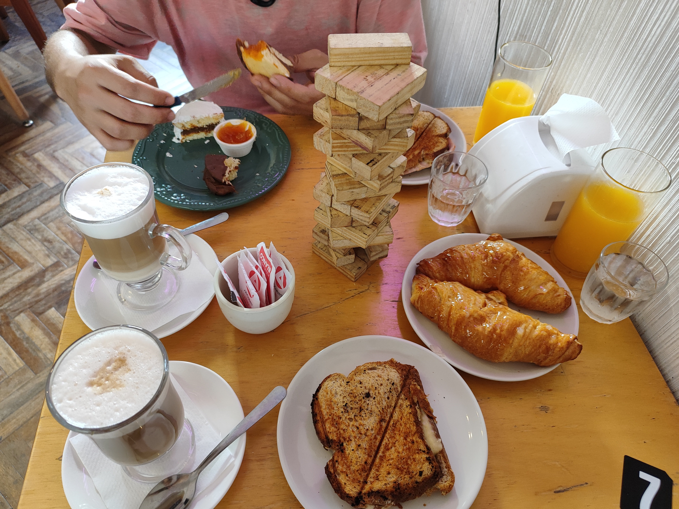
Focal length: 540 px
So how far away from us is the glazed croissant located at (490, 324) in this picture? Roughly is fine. 50 cm
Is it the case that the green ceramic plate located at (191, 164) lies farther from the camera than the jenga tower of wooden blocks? yes
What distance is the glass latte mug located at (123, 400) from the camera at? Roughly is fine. 39 cm
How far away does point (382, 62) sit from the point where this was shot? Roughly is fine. 44 cm
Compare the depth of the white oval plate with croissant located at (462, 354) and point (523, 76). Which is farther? point (523, 76)
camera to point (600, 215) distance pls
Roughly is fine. 55 cm
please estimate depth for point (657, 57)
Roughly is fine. 52 cm
